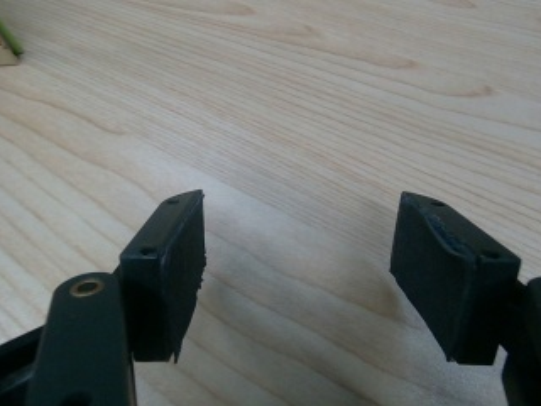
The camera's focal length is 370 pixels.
Question: Estimate how far from the lens pixel <360, 90> is. Answer in centimeters. Roughly is fine.
Answer: about 16 centimeters

Question: Depth estimate for pixel <49, 181>, please. Answer in centimeters. Roughly is fine.
Answer: about 13 centimeters

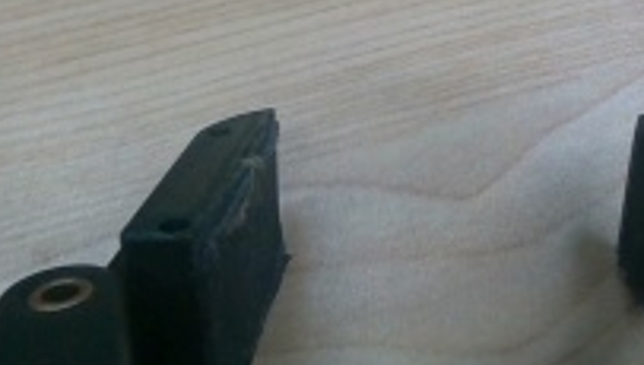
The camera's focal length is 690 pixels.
Question: Estimate how far from the lens pixel <483, 68> is. Answer in centimeters. Roughly is fine.
Answer: about 12 centimeters

Question: Depth estimate for pixel <77, 49>, please. Answer in centimeters. Roughly is fine.
Answer: about 13 centimeters

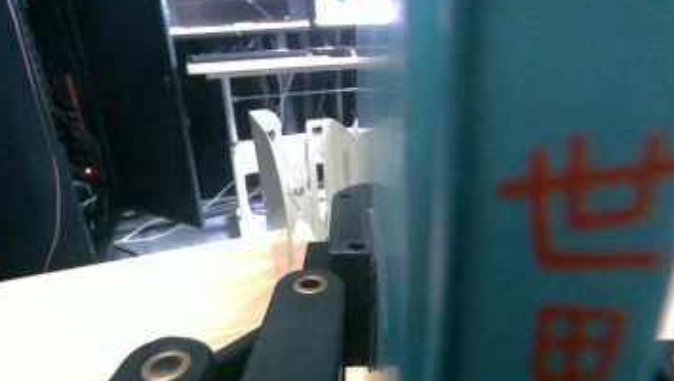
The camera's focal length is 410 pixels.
Question: Estimate how far from the lens the white rack dividers at <303, 174> is. Answer in centimeters. Roughly is fine.
Answer: about 39 centimeters

Question: Depth estimate for pixel <128, 80>, please. Answer in centimeters. Roughly is fine.
Answer: about 166 centimeters

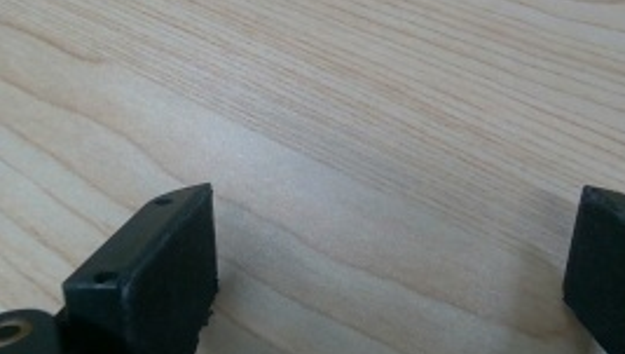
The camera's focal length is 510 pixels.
Question: Estimate how far from the lens pixel <141, 155> is. Answer in centimeters. Roughly is fine.
Answer: about 12 centimeters

Question: Depth estimate for pixel <223, 24>, please. Answer in centimeters. Roughly is fine.
Answer: about 14 centimeters

